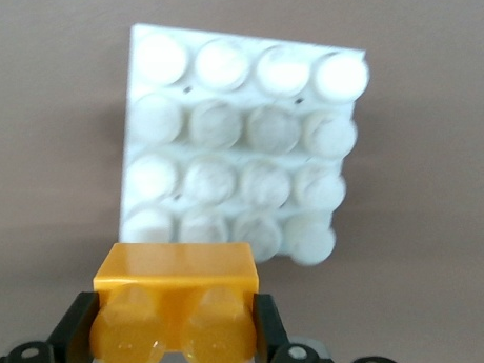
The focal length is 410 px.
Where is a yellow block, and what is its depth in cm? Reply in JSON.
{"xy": [170, 297], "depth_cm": 14.9}
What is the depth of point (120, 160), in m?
0.239
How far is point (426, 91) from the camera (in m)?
0.243
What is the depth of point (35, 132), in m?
0.230
